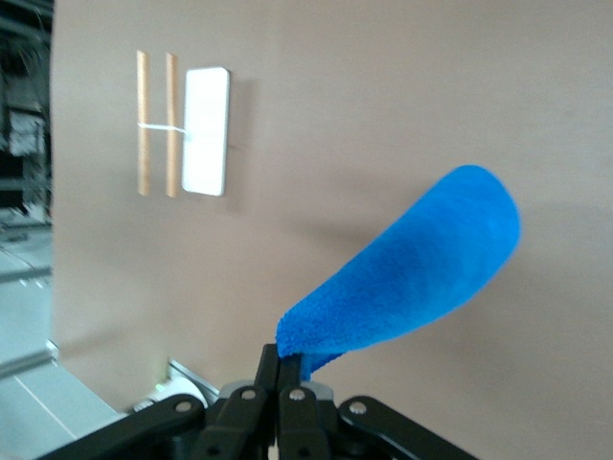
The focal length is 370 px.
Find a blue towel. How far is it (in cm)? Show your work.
Location: (424, 267)
Endpoints: (369, 244), (434, 320)
Apparent size = √((434 - 369)² + (320 - 244)²) = 100 px
Physical size ≈ 5.1 cm
Depth = focal length × physical size / apparent size = 370 × 5.1 / 100 = 18.9 cm
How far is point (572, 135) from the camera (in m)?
0.429
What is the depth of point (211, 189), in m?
0.747
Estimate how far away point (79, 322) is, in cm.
110.9
